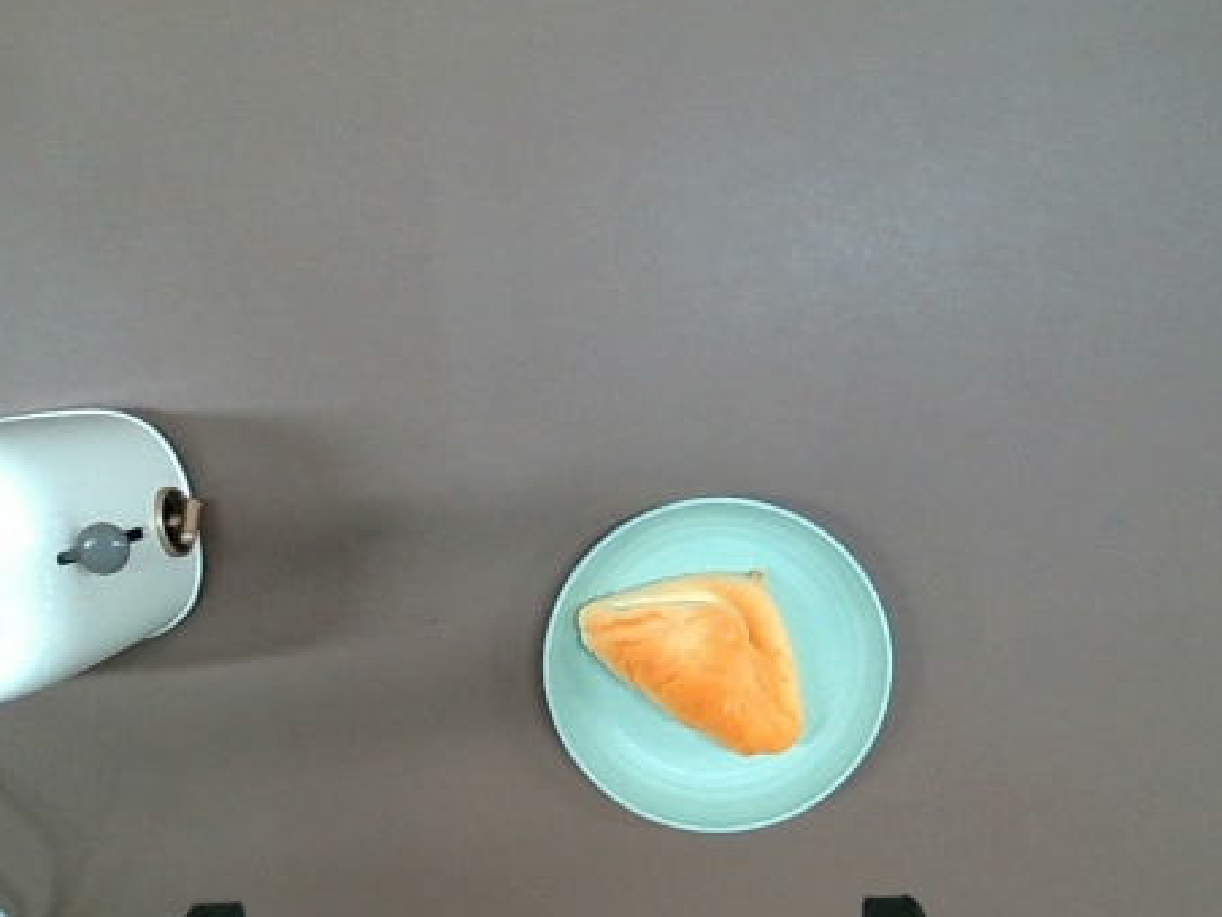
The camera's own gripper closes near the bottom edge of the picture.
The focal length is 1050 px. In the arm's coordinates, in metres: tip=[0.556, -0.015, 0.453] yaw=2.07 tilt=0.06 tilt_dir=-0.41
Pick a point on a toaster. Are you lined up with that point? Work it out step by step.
Toaster: at (39, 550)
Going straight down, the gripper lands at: (657, 492)
Gap right in the picture ~ -0.270 m
Gap up in the picture ~ -0.001 m
Picture right, in the arm's axes = (cos(yaw), sin(yaw)) = (cos(2.07), sin(2.07)) = (-0.479, 0.878)
Picture up, in the arm's axes = (-sin(yaw), cos(yaw)) = (-0.878, -0.479)
Move = gap right * picture right + gap up * picture up = -0.270 * (-0.479, 0.878) + (-0.001) * (-0.878, -0.479) = (0.130, -0.237) m
Goal = tip + move = (0.556, -0.015) + (0.130, -0.237) = (0.686, -0.252) m
Distance to move = sqrt(0.130**2 + (-0.237)**2) = 0.270 m
Lined up (within 0.02 m)? 0.270 >= 0.02, so no
